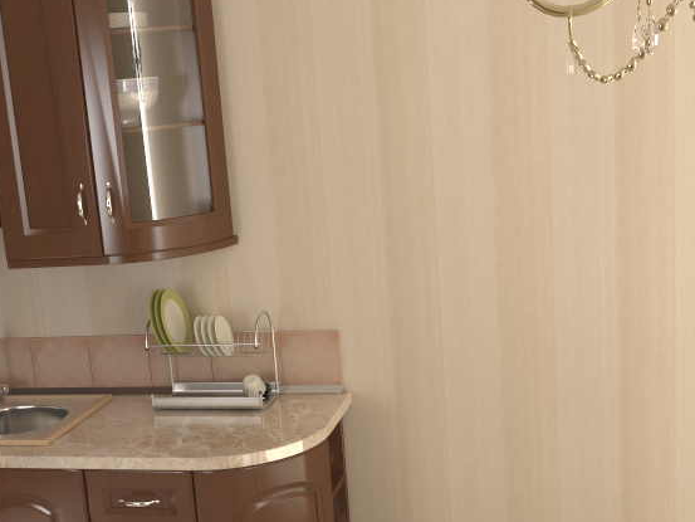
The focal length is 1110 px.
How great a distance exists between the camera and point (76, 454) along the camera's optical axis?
9.37 ft

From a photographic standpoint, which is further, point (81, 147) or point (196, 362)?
point (196, 362)

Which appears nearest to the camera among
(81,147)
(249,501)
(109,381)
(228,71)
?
(249,501)

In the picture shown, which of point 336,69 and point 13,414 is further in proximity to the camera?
point 13,414

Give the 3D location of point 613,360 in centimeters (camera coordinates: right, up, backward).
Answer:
(73, -28, -313)

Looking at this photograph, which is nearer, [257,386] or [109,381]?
[257,386]

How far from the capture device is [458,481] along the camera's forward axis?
328 cm

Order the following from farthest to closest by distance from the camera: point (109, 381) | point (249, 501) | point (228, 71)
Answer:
point (109, 381) > point (228, 71) > point (249, 501)

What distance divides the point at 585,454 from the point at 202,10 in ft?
5.36

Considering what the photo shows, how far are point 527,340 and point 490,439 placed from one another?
1.03 ft

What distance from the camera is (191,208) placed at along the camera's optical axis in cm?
311

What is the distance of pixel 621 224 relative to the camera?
3060mm

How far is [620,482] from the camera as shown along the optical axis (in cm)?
318

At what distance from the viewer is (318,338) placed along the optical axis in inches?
129

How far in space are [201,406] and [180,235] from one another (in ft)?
1.65

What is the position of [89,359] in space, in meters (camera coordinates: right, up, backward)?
(-0.81, -0.31, -3.45)

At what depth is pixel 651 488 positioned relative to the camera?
3.16 meters

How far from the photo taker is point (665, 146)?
9.86 feet

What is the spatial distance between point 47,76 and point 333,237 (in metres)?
0.91

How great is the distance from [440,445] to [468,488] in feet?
0.49

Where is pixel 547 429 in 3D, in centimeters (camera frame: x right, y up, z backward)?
(57, -48, -319)

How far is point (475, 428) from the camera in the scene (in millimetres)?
3236

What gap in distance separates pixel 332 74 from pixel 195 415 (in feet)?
3.38
